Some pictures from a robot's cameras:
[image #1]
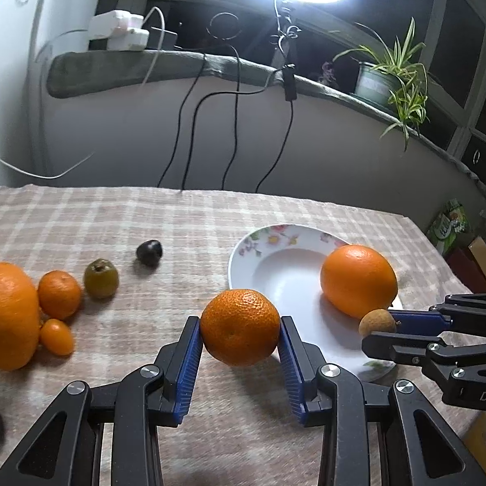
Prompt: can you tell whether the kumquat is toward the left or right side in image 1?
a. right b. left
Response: b

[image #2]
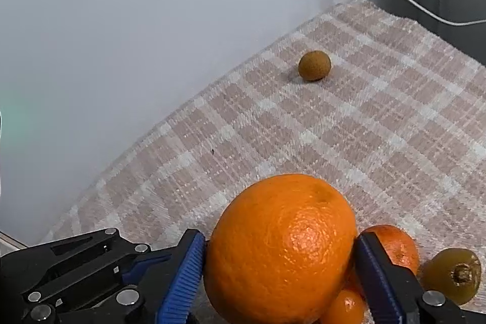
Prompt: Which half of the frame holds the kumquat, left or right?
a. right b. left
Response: a

